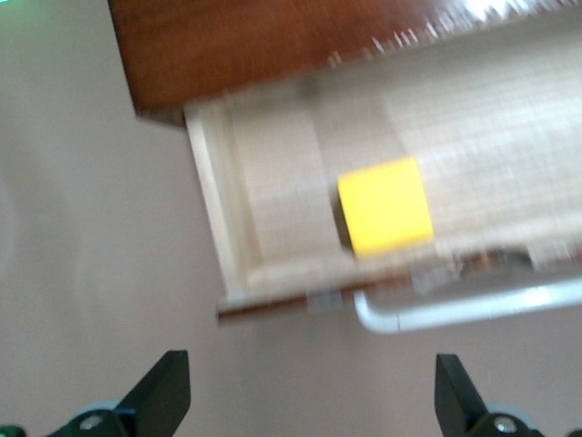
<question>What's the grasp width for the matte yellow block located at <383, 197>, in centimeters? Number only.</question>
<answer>4.9</answer>
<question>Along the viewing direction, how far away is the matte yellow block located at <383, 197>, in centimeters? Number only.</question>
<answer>24.8</answer>
